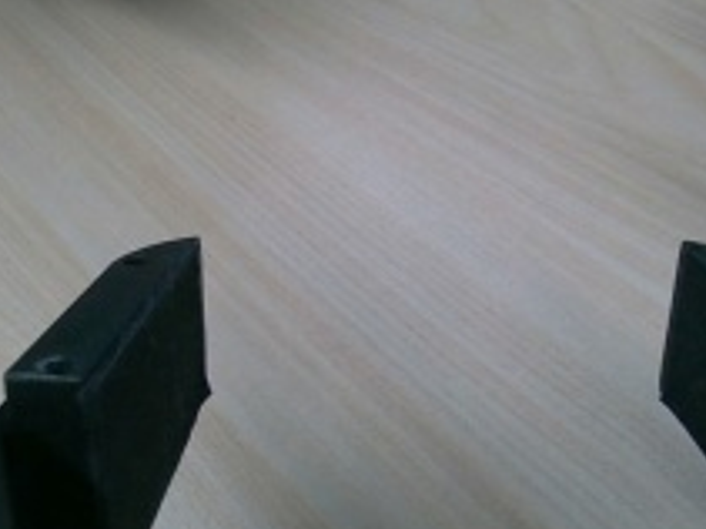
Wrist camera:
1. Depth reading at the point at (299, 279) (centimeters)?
15.9 centimetres
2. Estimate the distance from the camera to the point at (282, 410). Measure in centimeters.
14.2 centimetres
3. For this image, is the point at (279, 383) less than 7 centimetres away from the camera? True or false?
False
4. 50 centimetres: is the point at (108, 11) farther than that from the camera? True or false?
False
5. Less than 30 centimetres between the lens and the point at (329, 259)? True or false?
True
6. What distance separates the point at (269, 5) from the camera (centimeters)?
21.4 centimetres
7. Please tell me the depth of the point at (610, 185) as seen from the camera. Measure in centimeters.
17.0 centimetres
